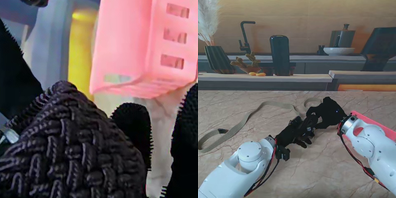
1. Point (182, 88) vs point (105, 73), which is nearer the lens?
Comparing point (182, 88) with point (105, 73), the nearer to the camera is point (182, 88).
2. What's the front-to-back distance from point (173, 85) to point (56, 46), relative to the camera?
Seen from the camera, point (56, 46) lies further off than point (173, 85) by about 18.8 inches.
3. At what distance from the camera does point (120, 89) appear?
Looking through the camera, point (120, 89) is about 14.8 inches away.
